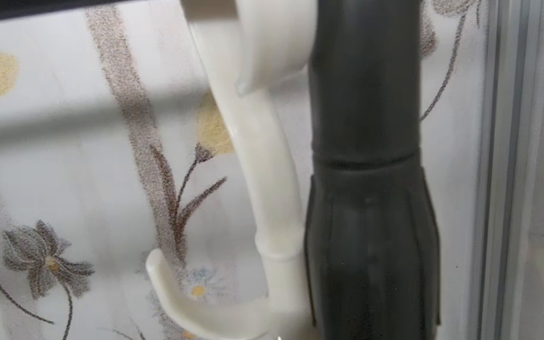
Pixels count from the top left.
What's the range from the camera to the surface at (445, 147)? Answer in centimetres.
The surface at (445, 147) sits about 42.7 cm away.
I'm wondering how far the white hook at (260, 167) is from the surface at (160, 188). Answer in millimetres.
It comes to 367 mm.
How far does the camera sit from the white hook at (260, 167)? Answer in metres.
The camera is 0.092 m from the white hook at (260, 167).
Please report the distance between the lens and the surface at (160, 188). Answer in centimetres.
The surface at (160, 188) sits about 43.8 cm away.
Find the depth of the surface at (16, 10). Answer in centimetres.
About 7.5 cm.
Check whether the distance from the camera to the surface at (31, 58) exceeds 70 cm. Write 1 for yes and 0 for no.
0
